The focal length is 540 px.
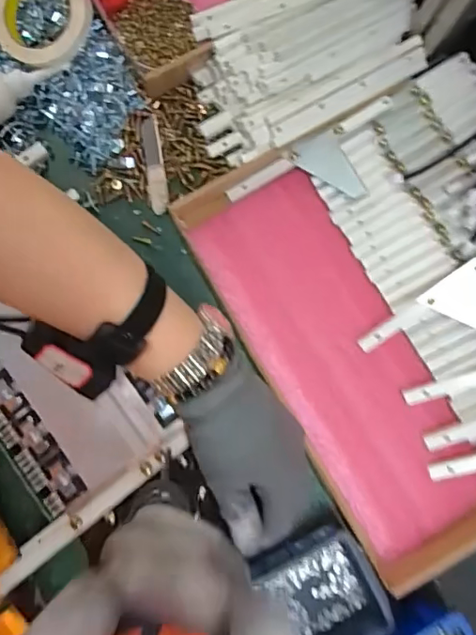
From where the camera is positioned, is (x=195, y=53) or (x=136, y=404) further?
(x=195, y=53)

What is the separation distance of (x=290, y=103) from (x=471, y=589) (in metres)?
0.515

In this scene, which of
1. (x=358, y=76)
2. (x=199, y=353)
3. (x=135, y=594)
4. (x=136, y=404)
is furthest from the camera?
(x=358, y=76)

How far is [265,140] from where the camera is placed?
549 mm

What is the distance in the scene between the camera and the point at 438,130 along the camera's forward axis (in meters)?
0.555

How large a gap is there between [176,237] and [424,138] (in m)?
0.282

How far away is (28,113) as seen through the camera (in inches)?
23.28

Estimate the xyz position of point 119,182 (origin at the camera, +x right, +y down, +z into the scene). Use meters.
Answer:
(-0.135, -0.153, 0.589)

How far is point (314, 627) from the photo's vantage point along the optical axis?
559mm

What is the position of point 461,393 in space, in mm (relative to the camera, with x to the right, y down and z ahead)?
(219, 72, 566)

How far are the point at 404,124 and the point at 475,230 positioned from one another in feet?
0.434

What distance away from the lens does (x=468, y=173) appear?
54.6 centimetres

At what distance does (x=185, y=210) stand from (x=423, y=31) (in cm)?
31.8

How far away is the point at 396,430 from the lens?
57.9 centimetres

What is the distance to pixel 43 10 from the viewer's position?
57.3 cm

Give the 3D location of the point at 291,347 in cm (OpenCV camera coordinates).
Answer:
(5.4, 2.9, 57.8)

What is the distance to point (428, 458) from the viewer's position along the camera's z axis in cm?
57.1

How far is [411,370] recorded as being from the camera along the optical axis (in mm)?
581

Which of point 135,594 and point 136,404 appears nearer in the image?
point 135,594

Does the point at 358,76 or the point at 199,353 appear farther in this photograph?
the point at 358,76

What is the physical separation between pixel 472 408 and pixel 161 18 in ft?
1.766

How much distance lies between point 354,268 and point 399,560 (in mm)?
284

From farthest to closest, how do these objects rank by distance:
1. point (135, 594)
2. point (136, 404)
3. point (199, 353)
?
point (136, 404) > point (199, 353) > point (135, 594)
